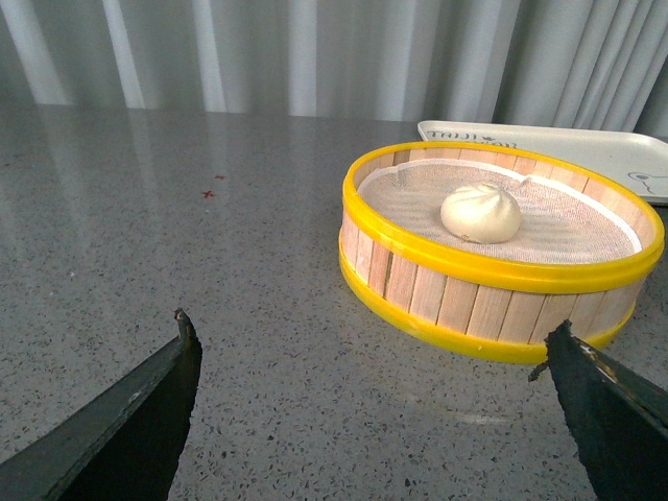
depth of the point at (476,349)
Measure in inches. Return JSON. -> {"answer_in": 10}
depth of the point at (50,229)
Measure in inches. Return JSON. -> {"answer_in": 14}
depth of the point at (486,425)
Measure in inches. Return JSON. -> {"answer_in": 8}
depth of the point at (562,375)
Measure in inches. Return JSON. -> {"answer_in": 4}
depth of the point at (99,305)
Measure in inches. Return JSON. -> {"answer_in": 11}
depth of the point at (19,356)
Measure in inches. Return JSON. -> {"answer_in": 9}
